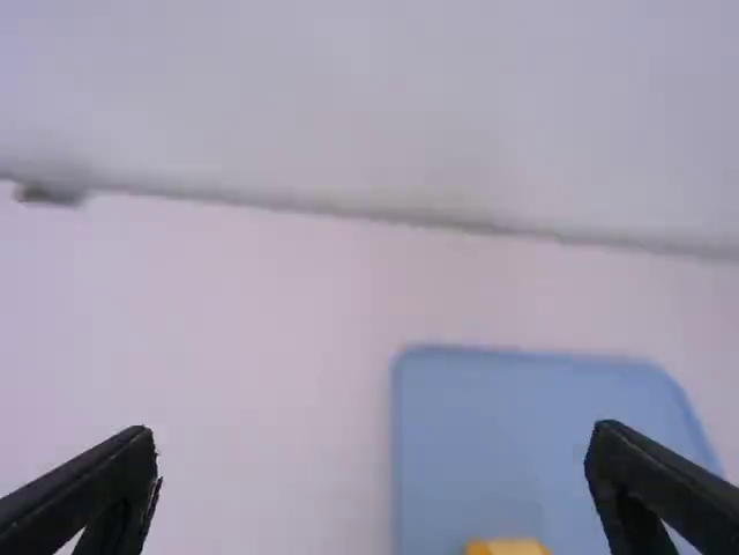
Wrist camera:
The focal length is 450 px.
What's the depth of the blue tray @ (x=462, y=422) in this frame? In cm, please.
About 36 centimetres.

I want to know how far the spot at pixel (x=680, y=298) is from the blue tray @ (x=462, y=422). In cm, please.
They're about 32 centimetres apart.

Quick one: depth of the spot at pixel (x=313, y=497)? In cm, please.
Roughly 32 centimetres.

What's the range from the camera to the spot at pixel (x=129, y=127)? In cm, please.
About 45 centimetres.

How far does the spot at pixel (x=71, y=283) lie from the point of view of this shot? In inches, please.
Roughly 16 inches.

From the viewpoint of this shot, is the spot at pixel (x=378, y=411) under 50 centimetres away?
Yes

